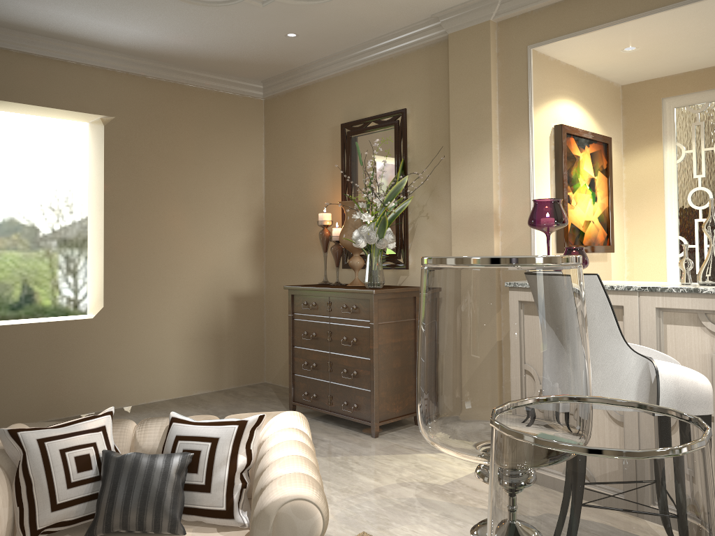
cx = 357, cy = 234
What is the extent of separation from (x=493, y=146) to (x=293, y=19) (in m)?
1.38

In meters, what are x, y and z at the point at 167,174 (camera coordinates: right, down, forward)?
(-1.35, -0.43, 4.39)

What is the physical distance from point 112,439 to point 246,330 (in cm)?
325

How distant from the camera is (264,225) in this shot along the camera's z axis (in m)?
4.94

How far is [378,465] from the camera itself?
2931 millimetres

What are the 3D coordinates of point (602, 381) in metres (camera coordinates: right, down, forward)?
(0.73, 0.44, 1.85)

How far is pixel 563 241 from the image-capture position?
3.29 m

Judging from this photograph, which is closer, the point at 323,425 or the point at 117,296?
the point at 323,425

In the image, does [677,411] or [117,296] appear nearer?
[677,411]

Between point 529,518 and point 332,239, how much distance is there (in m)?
3.37

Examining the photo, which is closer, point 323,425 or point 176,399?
point 323,425

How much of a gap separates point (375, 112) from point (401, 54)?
40 centimetres

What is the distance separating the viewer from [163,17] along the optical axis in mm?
3550

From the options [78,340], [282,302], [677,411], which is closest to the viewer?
[677,411]

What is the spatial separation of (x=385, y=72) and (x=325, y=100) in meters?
0.61

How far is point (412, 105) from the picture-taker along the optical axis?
3809mm

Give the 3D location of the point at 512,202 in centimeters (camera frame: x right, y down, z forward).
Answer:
(82, -17, 328)

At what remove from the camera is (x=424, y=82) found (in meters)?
3.74

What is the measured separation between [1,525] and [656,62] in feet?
11.9

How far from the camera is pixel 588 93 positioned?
3649 millimetres

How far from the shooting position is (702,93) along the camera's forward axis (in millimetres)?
3617

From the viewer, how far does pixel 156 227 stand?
4.32 metres

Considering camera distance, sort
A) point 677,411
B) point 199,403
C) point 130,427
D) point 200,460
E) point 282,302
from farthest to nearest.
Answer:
1. point 282,302
2. point 199,403
3. point 130,427
4. point 200,460
5. point 677,411
